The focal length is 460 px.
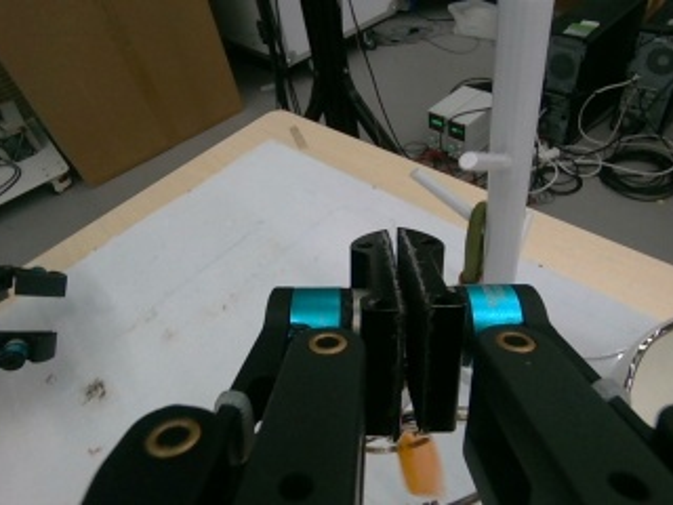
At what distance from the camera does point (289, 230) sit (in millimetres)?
491

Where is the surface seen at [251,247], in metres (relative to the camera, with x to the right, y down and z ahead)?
(-0.089, -0.005, 0.483)

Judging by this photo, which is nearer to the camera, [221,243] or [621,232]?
[221,243]

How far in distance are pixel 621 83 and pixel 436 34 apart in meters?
1.081

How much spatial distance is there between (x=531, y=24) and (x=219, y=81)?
77.74 inches

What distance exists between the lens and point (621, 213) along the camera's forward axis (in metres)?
1.274

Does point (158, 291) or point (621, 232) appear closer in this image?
point (158, 291)

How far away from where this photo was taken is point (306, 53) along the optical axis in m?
2.048

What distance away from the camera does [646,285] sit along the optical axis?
38.6 centimetres

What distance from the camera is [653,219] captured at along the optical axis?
124.2cm

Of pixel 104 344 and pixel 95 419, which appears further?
pixel 104 344

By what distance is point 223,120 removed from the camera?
2.042 metres

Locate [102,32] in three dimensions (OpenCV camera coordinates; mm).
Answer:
(-810, -760, 1582)

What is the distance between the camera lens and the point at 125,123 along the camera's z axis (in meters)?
1.784

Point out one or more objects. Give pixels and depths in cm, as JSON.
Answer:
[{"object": "short pegs", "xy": [482, 160], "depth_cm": 20.2}]

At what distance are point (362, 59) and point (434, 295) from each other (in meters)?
2.345

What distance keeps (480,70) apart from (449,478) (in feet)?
6.506

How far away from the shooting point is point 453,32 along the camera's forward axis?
2265 millimetres
